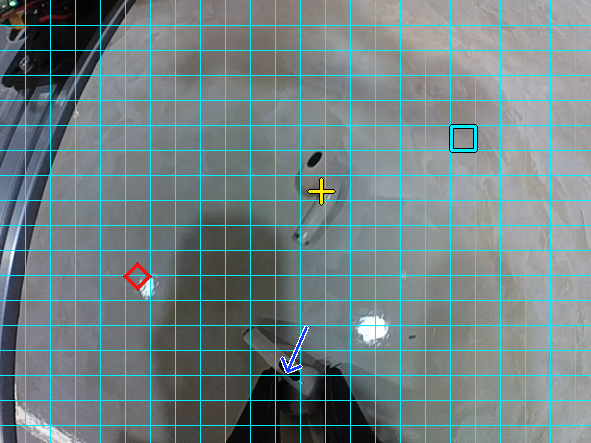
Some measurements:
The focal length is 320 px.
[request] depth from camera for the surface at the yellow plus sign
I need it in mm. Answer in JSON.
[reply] {"result_mm": 108}
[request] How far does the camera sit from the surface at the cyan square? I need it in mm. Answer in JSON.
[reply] {"result_mm": 120}
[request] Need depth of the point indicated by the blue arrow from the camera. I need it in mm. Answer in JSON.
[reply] {"result_mm": 91}
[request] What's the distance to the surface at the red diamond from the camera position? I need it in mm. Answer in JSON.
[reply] {"result_mm": 108}
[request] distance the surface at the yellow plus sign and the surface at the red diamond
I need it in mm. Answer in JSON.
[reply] {"result_mm": 75}
